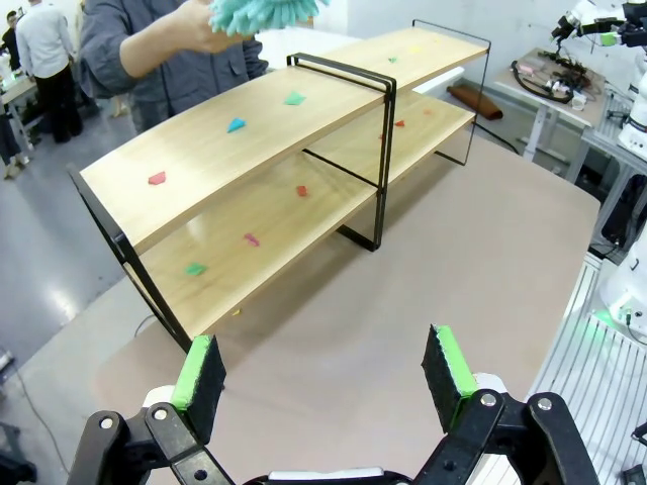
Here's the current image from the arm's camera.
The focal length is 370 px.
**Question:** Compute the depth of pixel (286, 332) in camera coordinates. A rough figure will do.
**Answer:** About 25 in.

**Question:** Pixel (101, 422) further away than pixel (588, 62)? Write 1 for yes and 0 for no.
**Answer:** 0

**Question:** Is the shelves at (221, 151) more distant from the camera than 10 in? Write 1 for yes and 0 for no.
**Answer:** 1

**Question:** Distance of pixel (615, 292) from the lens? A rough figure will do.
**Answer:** About 29 in.

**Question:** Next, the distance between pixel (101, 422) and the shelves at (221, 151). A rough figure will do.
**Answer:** About 14 in.

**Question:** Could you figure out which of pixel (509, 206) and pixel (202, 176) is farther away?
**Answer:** Pixel (509, 206).

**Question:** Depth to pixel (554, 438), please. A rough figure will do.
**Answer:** About 3 in.

